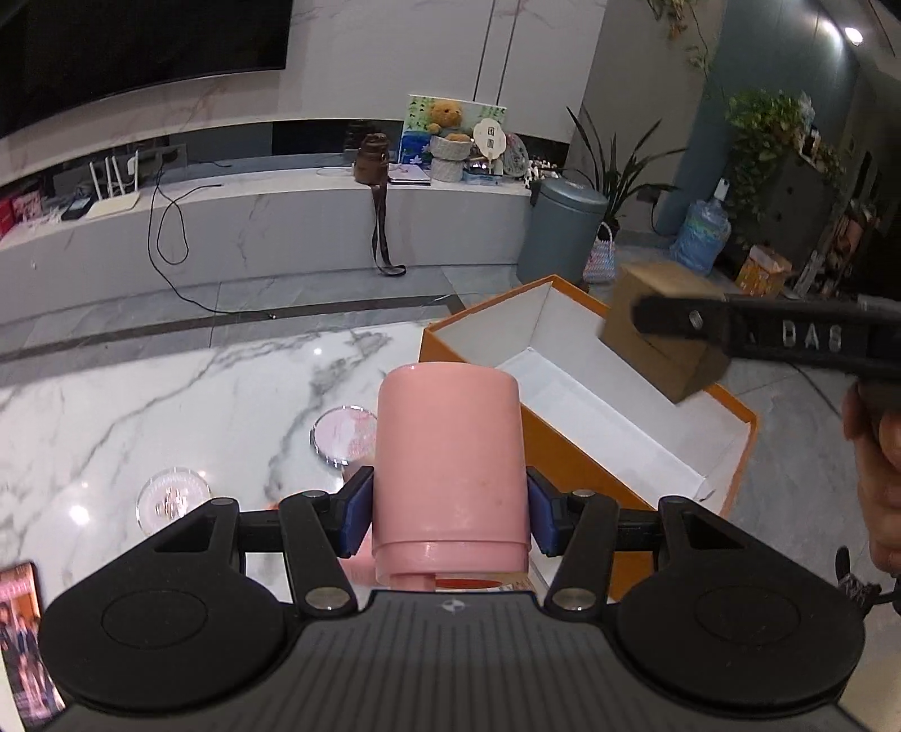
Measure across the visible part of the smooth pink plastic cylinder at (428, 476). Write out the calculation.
Real size ≈ 4.7 cm
Edges: (374, 476), (526, 476)
Size in pixels = 526 − 374 = 152 px
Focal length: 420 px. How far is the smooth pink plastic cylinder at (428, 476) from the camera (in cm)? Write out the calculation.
Depth = focal length × real size / size in pixels = 420 × 4.7 / 152 = 13.0 cm
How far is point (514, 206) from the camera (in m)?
1.452
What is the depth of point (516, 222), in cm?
149.8
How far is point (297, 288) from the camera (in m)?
1.287
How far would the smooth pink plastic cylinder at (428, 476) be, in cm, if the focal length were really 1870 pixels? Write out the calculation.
Depth = focal length × real size / size in pixels = 1870 × 4.7 / 152 = 57.8 cm
